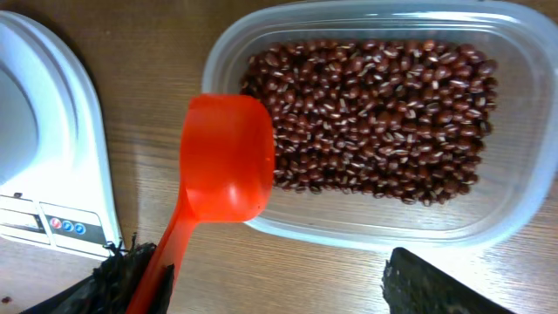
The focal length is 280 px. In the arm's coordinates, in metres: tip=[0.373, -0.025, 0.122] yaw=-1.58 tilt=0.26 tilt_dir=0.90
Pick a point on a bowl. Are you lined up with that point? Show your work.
Bowl: at (332, 218)
Where the gripper would land: (305, 174)
Gap right in the picture ~ 0.018 m
Gap up in the picture ~ -0.050 m
Picture right, in the arm's axes = (cos(yaw), sin(yaw)) = (cos(-1.58), sin(-1.58)) = (-0.009, -1.000)
Picture up, in the arm's axes = (-sin(yaw), cos(yaw)) = (1.000, -0.009)
Move = gap right * picture right + gap up * picture up = 0.018 * (-0.009, -1.000) + (-0.050) * (1.000, -0.009) = (-0.050, -0.018) m
New position = tip + move = (0.373, -0.025) + (-0.050, -0.018) = (0.323, -0.043) m
Length of the move = sqrt((-0.050)**2 + (-0.018)**2) = 0.053 m
Lined up (within 0.02 m)? 0.053 >= 0.02, so no
